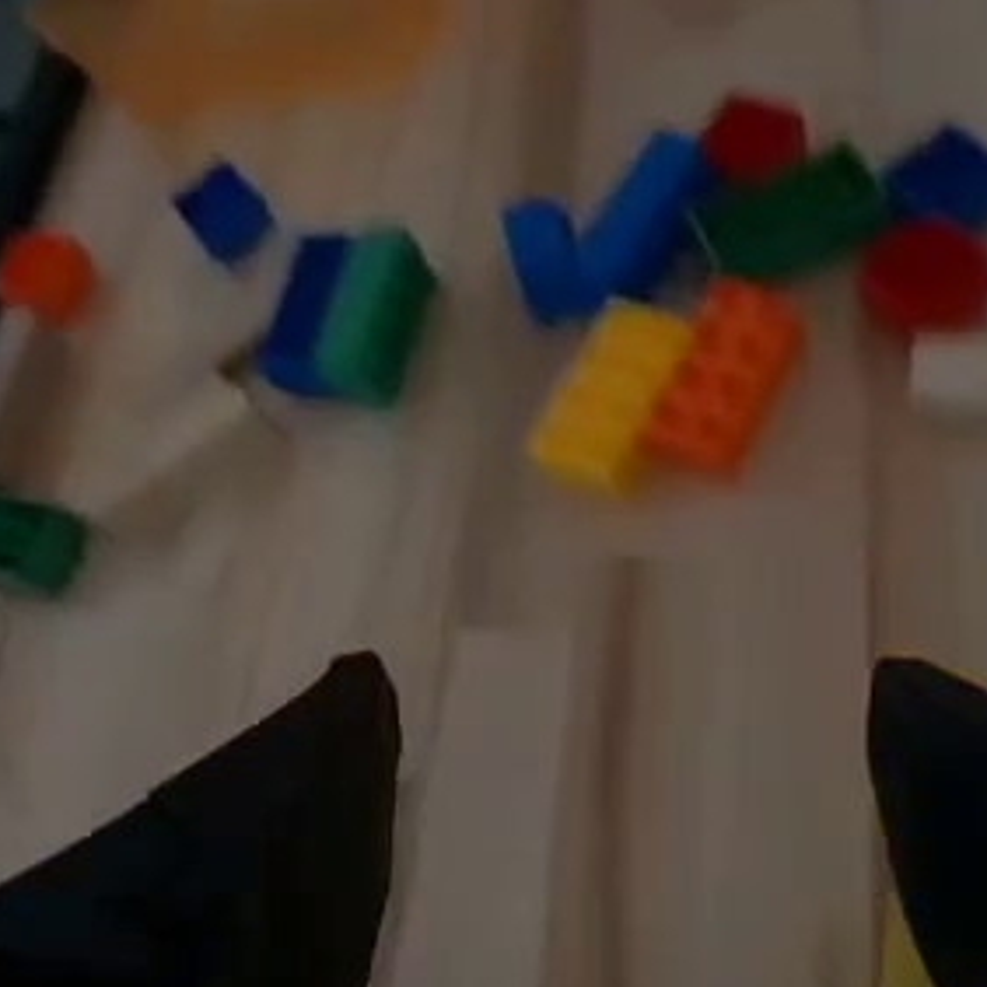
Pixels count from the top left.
Prompt: Does the yellow two-by-four-stud brick measure less than 3 inches from side to side? (Y/N)
Response: Y

Prompt: depth of the yellow two-by-four-stud brick
Tell me briefly.
Response: Maybe 15.0 inches.

